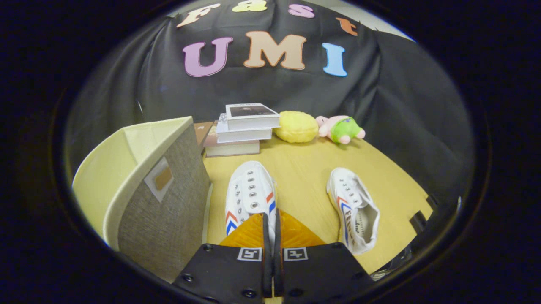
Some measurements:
For this image, determine the depth of the wooden table at [304, 169]. I need it in inches. Format: JSON
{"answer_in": 15.4}
Compute the depth of the yellow plush at [296, 126] in camera coordinates. I need it in inches. Format: JSON
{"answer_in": 18.9}
I want to know how far point [204, 223] is from the camera. I need it in inches. Format: JSON
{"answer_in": 8.0}
How long would a straight line from the yellow plush at [296, 126] to the storage box at [169, 215] be? I need it in inches. Format: JSON
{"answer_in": 18.5}
depth from camera for the storage box at [169, 215]
I need it in inches. Format: JSON
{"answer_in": 4.0}
Less than 32 inches between the lens and point [341, 136]? Format: JSON
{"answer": true}
